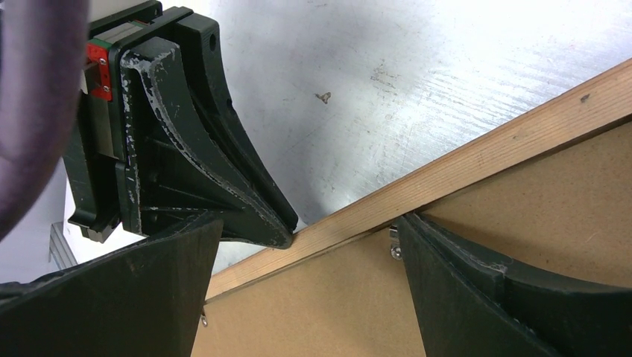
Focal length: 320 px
Identify whether the wooden rail at x=462, y=159 is left or right of the gripper in the image.
Right
What direction, left or right, puts the gripper in line with the backing board at x=329, y=298?
Right
